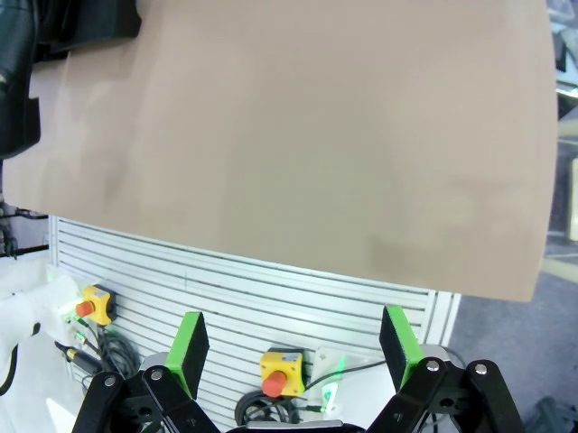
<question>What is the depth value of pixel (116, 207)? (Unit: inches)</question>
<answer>20.7</answer>
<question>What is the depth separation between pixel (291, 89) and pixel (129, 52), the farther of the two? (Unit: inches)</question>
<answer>2.7</answer>
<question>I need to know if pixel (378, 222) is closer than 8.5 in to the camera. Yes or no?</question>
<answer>No.</answer>
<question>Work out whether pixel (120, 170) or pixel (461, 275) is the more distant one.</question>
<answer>pixel (120, 170)</answer>
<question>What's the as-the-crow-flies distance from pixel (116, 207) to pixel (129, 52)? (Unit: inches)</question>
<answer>11.2</answer>
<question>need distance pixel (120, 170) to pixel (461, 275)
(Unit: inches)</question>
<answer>22.0</answer>
